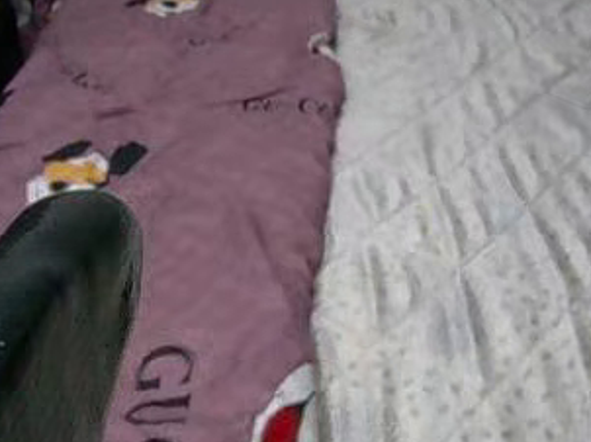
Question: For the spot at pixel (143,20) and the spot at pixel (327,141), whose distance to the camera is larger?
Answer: The spot at pixel (143,20) is the more distant one.

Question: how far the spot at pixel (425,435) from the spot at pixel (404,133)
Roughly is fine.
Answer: approx 373 mm

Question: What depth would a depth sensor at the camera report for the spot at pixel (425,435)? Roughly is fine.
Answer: 510 mm from the camera.

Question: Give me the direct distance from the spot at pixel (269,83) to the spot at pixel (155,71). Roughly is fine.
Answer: Close to 170 mm.

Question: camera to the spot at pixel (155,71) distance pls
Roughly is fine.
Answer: That's 987 mm.

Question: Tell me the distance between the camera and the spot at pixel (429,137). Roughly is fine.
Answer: That's 792 mm.

